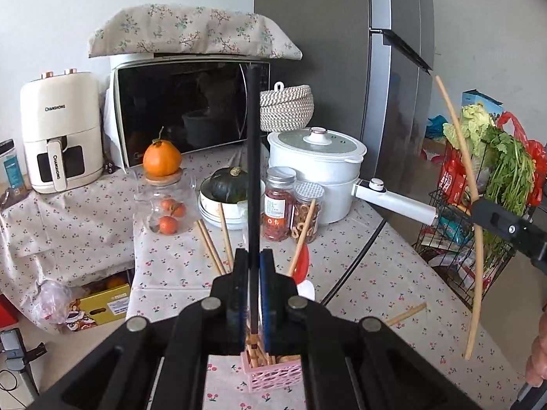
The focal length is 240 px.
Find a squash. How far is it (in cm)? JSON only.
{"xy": [227, 187], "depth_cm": 50.4}
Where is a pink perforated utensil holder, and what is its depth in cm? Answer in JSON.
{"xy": [282, 375], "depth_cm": 20.5}
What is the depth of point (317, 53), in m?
0.689
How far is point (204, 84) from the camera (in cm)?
55.9
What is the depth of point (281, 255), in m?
0.455
